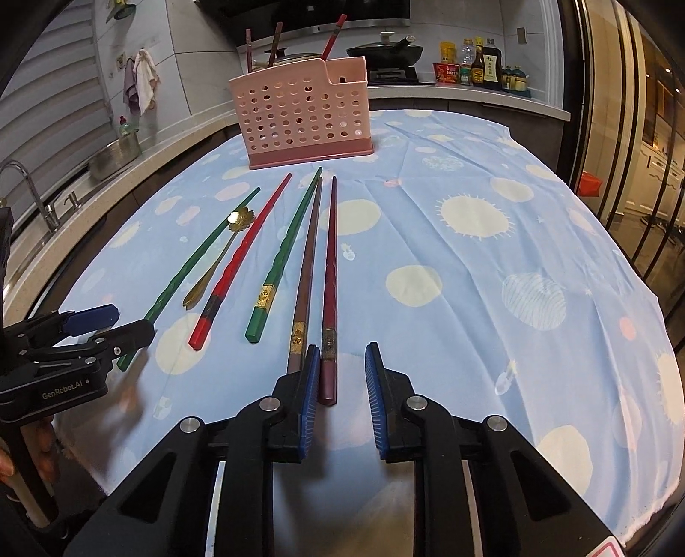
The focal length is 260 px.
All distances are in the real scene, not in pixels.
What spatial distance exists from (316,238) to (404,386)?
141mm

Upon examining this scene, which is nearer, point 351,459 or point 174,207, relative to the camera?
point 351,459

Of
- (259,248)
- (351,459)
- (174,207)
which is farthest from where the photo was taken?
(174,207)

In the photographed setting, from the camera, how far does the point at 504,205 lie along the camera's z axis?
20.7cm

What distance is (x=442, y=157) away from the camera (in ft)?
0.97

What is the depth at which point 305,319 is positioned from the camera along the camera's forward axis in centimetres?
14.5

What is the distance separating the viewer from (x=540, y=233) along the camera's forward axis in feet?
0.57

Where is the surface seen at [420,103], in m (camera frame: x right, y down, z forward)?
(0.251, -0.605, 0.692)

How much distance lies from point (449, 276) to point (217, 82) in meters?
1.32

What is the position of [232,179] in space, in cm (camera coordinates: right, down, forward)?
(-15.7, -15.2, 32.8)

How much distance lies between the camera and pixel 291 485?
0.09 meters

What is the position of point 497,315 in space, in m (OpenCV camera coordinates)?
(0.085, 0.015, 0.130)

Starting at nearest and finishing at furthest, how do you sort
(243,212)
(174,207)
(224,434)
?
(224,434) < (243,212) < (174,207)

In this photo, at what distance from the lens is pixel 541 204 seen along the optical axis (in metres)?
0.21

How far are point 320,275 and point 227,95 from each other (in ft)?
4.34

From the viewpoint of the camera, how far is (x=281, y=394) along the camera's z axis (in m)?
0.08

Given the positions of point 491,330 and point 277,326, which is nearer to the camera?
point 491,330

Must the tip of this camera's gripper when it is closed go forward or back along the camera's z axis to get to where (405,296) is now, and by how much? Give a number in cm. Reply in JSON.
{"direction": "forward", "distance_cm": 2.0}

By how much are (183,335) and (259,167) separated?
28.5cm

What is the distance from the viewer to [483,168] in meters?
0.27

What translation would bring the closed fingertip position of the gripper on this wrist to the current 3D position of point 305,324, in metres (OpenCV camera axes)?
(-0.022, -0.017, 0.013)

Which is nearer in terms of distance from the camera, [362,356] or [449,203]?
[362,356]

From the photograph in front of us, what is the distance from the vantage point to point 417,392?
0.11m

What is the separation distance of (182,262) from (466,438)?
0.24 meters

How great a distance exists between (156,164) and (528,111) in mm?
1183

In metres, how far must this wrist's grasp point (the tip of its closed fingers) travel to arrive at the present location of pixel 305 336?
0.03

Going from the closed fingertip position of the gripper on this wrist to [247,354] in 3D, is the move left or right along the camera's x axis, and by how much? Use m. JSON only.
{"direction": "left", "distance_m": 0.054}
